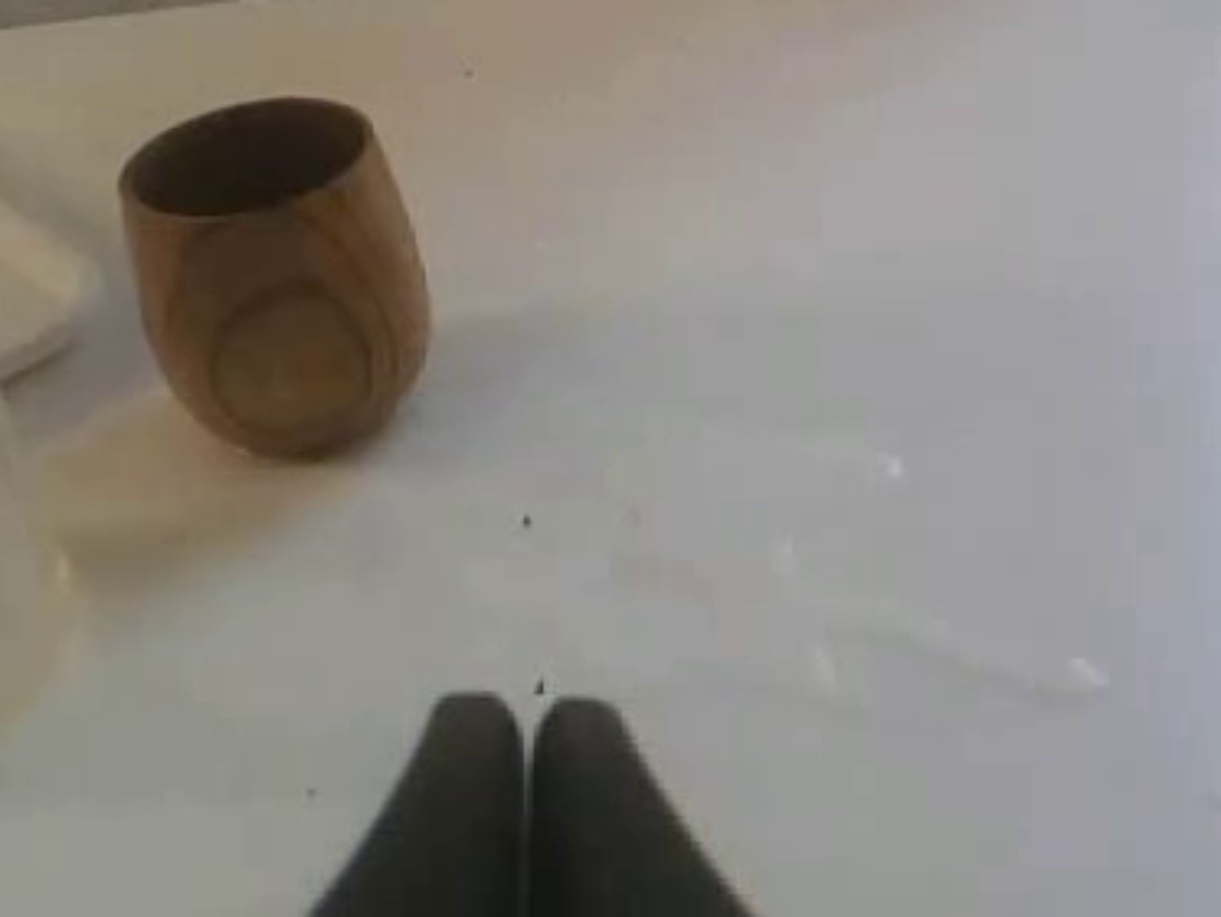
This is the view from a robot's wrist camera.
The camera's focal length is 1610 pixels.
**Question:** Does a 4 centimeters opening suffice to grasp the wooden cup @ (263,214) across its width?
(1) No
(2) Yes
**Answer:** 1

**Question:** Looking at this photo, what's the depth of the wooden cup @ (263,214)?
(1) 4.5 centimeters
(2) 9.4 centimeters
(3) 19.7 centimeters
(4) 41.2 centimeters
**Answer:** 4

